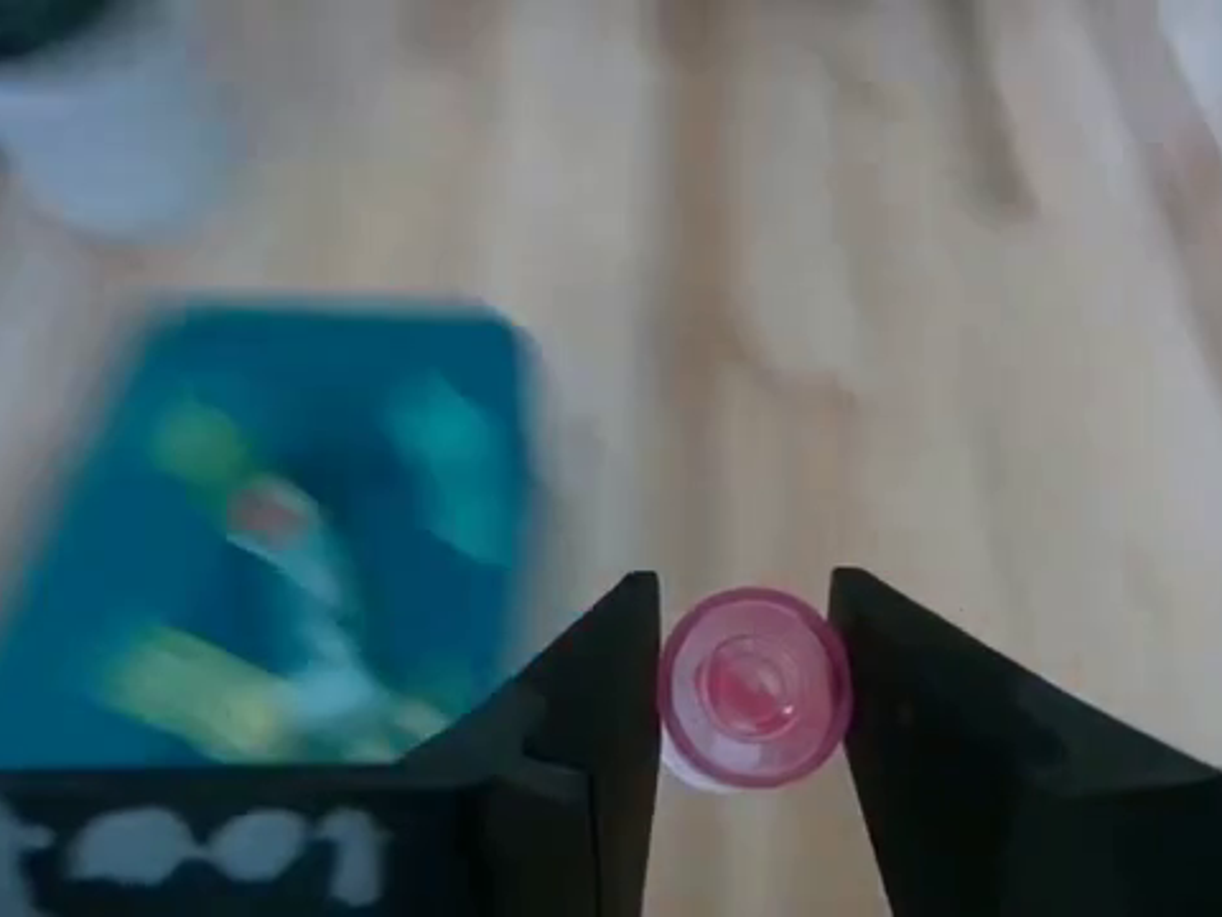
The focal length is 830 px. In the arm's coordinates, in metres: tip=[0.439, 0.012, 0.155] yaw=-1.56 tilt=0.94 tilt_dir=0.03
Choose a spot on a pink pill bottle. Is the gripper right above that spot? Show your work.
Pink pill bottle: pixel (752, 689)
Where the gripper would land: (734, 830)
Offset right in the picture ~ -0.001 m
Offset up in the picture ~ -0.014 m, after correcting for the viewing angle (in raw pixels, the point is above the landing spot)
Picture right, in the arm's axes = (cos(yaw), sin(yaw)) = (cos(-1.56), sin(-1.56)) = (0.011, -1.000)
Picture up, in the arm's axes = (-sin(yaw), cos(yaw)) = (1.000, 0.011)
Move = offset right * picture right + offset up * picture up = -0.001 * (0.011, -1.000) + (-0.014) * (1.000, 0.011) = (-0.014, 0.001) m
New position = tip + move = (0.439, 0.012) + (-0.014, 0.001) = (0.425, 0.013) m
Distance to move = sqrt((-0.014)**2 + 0.001**2) = 0.014 m
Lined up (within 0.02 m)? 0.014 < 0.02, so yes
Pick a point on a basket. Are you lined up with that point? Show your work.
Basket: pixel (39, 640)
Where the gripper would land: (734, 830)
Offset right in the picture ~ -0.182 m
Offset up in the picture ~ 0.037 m
Picture right, in the arm's axes = (cos(yaw), sin(yaw)) = (cos(-1.56), sin(-1.56)) = (0.011, -1.000)
Picture up, in the arm's axes = (-sin(yaw), cos(yaw)) = (1.000, 0.011)
Move = offset right * picture right + offset up * picture up = -0.182 * (0.011, -1.000) + 0.037 * (1.000, 0.011) = (0.035, 0.182) m
New position = tip + move = (0.439, 0.012) + (0.035, 0.182) = (0.474, 0.194) m
Distance to move = sqrt(0.035**2 + 0.182**2) = 0.185 m
Lined up (within 0.02 m)? 0.185 >= 0.02, so no
